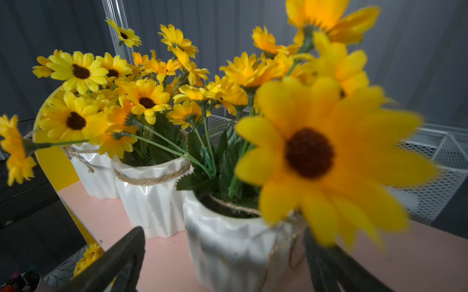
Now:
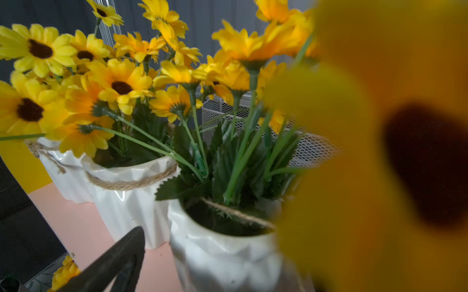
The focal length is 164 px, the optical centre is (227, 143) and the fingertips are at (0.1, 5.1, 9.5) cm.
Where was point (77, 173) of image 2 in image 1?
[102, 173]
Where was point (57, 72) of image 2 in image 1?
[93, 90]
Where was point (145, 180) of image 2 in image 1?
[163, 177]
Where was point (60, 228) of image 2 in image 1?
[88, 220]
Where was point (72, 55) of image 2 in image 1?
[104, 75]
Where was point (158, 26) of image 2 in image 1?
[174, 52]
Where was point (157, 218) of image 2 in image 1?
[172, 209]
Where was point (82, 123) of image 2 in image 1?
[115, 131]
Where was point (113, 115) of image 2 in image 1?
[141, 125]
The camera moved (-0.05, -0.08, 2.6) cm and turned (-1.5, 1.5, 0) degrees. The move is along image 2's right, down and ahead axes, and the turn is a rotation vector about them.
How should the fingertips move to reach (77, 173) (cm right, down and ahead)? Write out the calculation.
In image 1: (102, 173)
Lens distortion: small
With the camera's turn undone = (102, 173) rotated by (1.5, -1.5, 0) degrees = (96, 169)
Disparity in x = 96 - 77 = 19 px
Pixels from centre = 96 - 227 = -131 px
Depth = (focal length · move right - pixels from centre · move ahead) / disparity = (164 · (-0.05) - (-131) · 2.6) / 19 = (-8.2 - (-340.6)) / 19 = 332.4 / 19 = 17.5 cm
Right of the camera = (x - centre x) · depth / focal length = (77 - 227) · 17.5 / 164 = -16.0 cm
Down from the camera = (y - centre y) · depth / focal length = (173 - 143) · 17.5 / 164 = 3.2 cm
Offset = (right, down, depth) - fingertips = (-16.0, 3.2, 17.5) - (0.1, 5.1, 9.5) = (-16.1, -1.9, 8.0) cm
Between the fingers? no
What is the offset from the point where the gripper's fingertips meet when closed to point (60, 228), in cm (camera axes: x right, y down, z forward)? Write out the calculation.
In image 1: (88, 220)
Lens distortion: small
With the camera's turn undone = (88, 220) rotated by (1.5, -1.5, 0) degrees = (82, 217)
Disparity in x = 82 - 60 = 22 px
Pixels from centre = 82 - 227 = -145 px
Depth = (focal length · move right - pixels from centre · move ahead) / disparity = (164 · (-0.05) - (-145) · 2.6) / 22 = (-8.2 - (-377)) / 22 = 368.8 / 22 = 16.8 cm
Right of the camera ≈ -17.2 cm
Down from the camera ≈ 8.2 cm
Offset = (right, down, depth) - fingertips = (-17.2, 8.2, 16.8) - (0.1, 5.1, 9.5) = (-17.3, 3.1, 7.3) cm
Between the fingers? no
